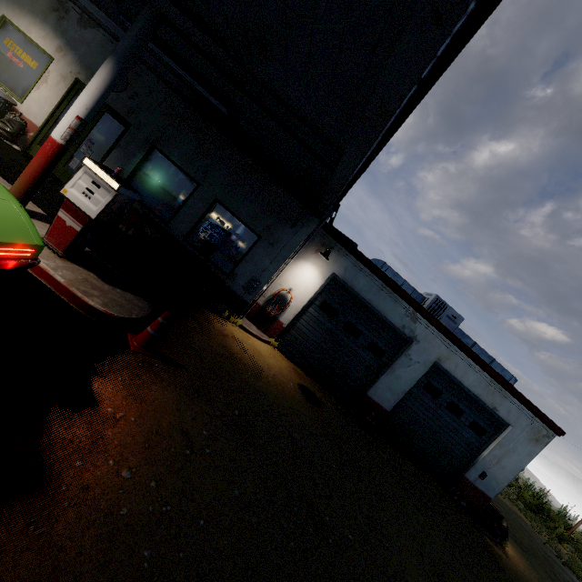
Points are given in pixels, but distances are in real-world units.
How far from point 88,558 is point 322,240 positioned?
8532mm

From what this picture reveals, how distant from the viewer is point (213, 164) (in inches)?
328

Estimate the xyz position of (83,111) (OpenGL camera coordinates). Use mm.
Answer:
(-3255, 2814, -4559)

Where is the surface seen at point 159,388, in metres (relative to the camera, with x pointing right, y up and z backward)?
(-1.84, -1.37, -4.07)

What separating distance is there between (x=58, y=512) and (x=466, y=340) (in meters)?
12.2

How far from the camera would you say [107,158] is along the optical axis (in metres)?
8.33

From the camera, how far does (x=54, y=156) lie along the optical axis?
15.3 feet

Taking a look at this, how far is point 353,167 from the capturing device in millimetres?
3840

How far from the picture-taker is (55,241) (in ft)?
15.1

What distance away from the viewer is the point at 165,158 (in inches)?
330

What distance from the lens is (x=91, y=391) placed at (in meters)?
3.23

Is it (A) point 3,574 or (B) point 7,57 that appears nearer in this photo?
(A) point 3,574

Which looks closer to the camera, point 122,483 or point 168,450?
point 122,483

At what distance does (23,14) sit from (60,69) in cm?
169

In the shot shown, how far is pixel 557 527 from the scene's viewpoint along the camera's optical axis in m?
25.3

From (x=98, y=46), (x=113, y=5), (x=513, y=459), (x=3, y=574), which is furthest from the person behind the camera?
(x=513, y=459)

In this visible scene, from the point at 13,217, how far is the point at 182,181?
19.4ft

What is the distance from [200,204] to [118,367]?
5786 millimetres

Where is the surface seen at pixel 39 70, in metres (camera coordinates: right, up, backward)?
(-7.05, 6.18, -8.16)

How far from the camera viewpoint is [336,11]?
7.74 feet

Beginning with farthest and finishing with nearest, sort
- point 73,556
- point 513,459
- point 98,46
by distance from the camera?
point 513,459 → point 98,46 → point 73,556

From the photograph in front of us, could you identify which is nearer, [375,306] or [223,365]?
[223,365]

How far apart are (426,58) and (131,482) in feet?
13.3
